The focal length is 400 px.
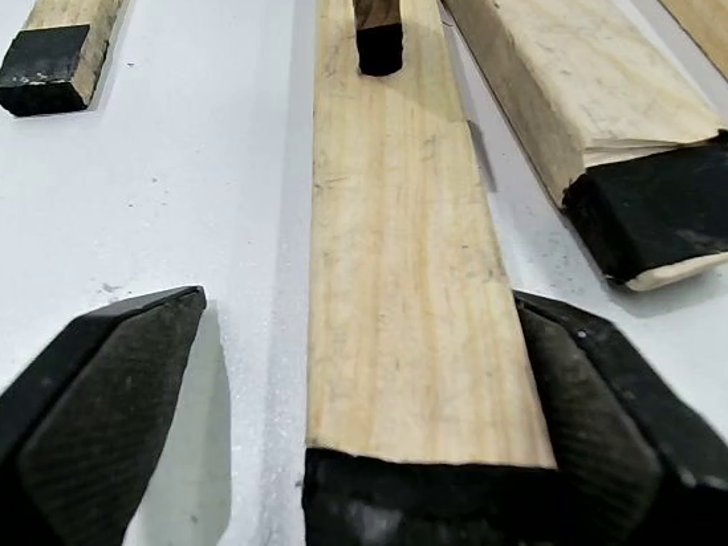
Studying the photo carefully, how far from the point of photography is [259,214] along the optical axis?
0.388 ft

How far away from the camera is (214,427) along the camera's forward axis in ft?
0.298

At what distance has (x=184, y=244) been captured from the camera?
0.114m

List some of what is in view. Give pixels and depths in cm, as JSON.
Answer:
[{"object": "leg", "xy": [394, 274], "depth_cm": 7.9}]

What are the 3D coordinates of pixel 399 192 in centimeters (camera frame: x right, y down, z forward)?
(0.8, -1.7, 8.8)

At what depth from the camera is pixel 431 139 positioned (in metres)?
0.094

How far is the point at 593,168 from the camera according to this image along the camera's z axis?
0.096m

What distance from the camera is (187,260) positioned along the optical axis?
0.112m

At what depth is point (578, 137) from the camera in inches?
3.81

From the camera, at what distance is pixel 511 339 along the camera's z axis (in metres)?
0.073

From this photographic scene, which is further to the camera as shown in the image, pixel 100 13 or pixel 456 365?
pixel 100 13

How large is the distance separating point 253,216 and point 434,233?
0.194ft

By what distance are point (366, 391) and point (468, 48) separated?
0.131 meters

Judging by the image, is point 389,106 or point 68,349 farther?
point 389,106

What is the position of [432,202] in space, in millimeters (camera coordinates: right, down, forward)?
(15, -15, 86)

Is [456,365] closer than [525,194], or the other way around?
[456,365]

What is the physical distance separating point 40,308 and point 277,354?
0.218 feet

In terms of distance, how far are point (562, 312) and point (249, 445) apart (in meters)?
0.071
